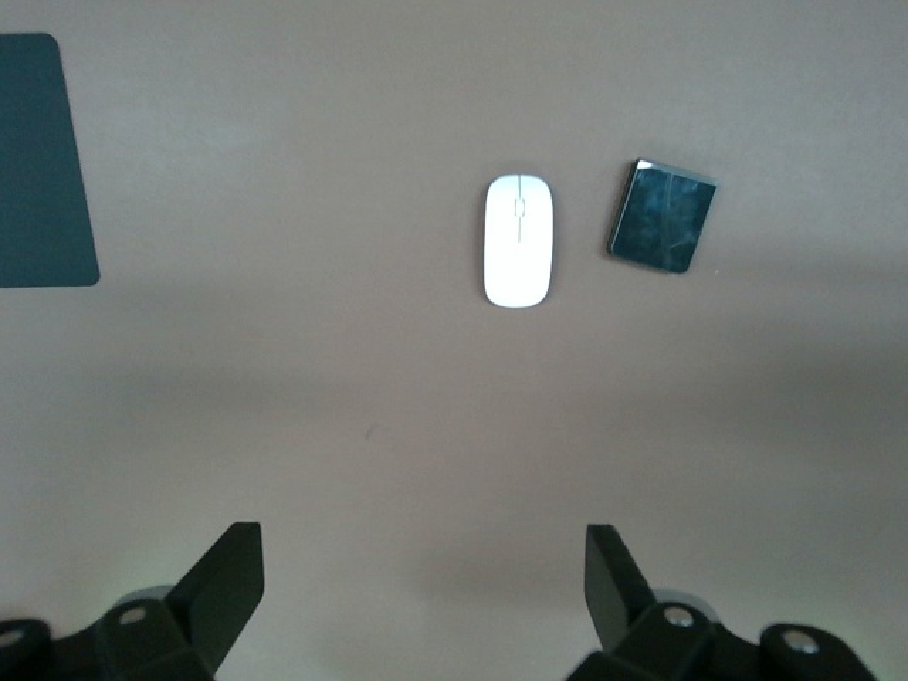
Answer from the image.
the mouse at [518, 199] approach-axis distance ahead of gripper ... 0.309 meters
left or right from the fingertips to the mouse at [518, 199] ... right
